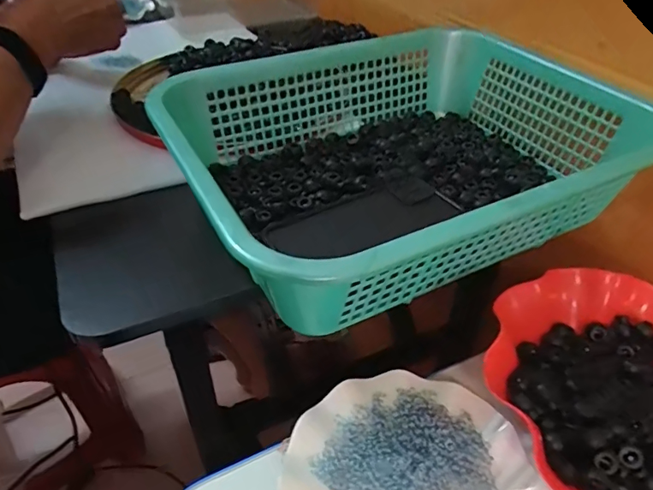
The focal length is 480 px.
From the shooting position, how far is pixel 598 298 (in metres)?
0.452

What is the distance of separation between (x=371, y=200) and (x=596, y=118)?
0.231 meters

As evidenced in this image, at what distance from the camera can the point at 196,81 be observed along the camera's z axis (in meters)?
0.459

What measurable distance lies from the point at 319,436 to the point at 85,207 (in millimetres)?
308

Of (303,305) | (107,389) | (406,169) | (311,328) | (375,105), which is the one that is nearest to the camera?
(303,305)

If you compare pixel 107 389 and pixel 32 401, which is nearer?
pixel 32 401

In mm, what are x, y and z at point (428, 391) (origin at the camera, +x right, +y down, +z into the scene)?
(85, 122, 407)

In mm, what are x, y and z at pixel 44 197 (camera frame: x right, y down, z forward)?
(-272, -46, 460)

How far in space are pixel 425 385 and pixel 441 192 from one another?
17.6 centimetres

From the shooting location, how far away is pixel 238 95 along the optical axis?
0.476m

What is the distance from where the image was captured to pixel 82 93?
0.651 m

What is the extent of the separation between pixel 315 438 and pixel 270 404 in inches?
10.84

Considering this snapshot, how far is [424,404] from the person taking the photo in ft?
1.295

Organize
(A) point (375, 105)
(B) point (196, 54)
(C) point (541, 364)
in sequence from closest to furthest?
(C) point (541, 364) → (A) point (375, 105) → (B) point (196, 54)

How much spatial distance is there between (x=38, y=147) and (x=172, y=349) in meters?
0.279

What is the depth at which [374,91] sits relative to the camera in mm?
549

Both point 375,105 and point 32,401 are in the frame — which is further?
point 32,401

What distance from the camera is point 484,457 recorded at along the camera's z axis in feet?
1.220

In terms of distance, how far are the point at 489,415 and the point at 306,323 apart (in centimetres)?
18.1

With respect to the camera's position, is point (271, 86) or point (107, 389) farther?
point (107, 389)

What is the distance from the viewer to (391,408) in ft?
1.311

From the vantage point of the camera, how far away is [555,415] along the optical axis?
0.363 m

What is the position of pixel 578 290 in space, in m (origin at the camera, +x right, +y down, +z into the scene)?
(0.233, 0.042, 0.453)
